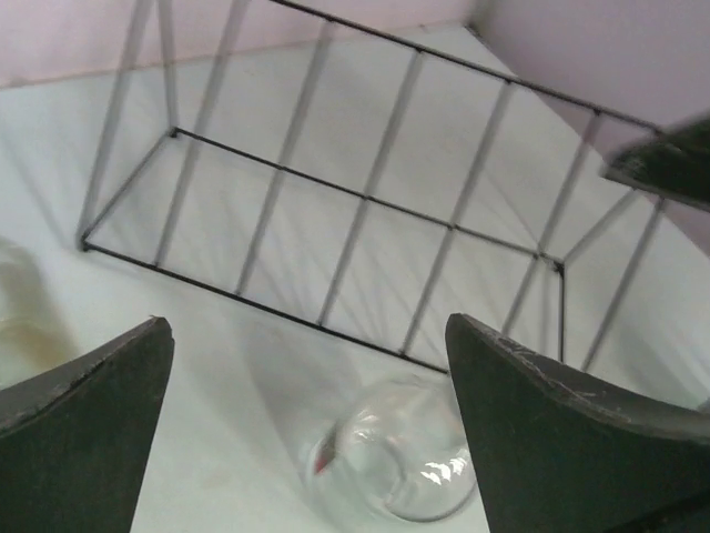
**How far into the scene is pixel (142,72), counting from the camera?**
About 63.0 centimetres

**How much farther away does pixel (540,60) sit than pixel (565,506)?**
About 79.8 centimetres

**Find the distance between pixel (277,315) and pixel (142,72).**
About 41.1 centimetres

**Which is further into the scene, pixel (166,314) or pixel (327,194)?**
Pixel (327,194)

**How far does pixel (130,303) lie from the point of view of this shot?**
About 44.3 centimetres

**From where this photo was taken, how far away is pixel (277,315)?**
About 47.7 centimetres

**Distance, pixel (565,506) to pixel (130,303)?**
About 44.1 centimetres

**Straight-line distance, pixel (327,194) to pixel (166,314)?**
About 24.3 centimetres

